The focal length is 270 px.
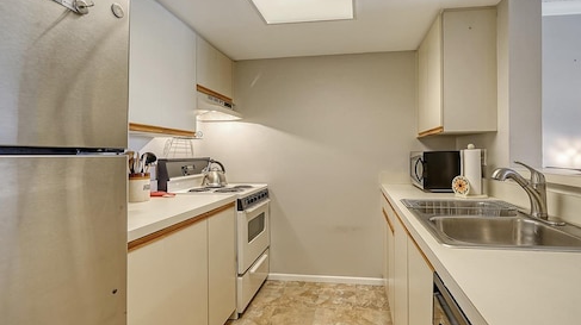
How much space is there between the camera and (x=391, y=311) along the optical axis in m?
1.81

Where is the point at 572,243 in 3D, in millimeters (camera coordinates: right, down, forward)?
(1057, 305, 873)

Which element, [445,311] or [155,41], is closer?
[445,311]

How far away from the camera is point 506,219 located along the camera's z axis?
113 cm

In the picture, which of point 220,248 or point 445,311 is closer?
point 445,311

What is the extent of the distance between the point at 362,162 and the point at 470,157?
0.99 metres

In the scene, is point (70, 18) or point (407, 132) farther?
point (407, 132)

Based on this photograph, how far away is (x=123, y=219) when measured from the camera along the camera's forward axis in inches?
36.6

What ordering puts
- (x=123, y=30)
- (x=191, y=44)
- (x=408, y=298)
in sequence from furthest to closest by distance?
(x=191, y=44) > (x=408, y=298) > (x=123, y=30)

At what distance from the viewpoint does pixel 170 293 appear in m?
1.34

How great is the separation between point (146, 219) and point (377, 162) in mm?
1914

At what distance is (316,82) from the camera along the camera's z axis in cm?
260

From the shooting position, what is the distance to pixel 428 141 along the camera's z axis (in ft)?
7.76

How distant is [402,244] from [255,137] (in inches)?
71.8

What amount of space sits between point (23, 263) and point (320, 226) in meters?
2.18

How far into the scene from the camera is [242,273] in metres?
2.07

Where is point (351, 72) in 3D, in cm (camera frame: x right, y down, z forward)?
(61, -88, 251)

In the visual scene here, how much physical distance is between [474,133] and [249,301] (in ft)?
7.38

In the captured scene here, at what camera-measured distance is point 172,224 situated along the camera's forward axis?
1337mm

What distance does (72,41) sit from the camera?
0.76 meters

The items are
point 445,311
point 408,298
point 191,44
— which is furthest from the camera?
point 191,44

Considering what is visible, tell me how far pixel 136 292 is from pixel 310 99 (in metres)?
2.03

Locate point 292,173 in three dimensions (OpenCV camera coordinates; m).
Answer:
(0.05, 0.11, 2.67)
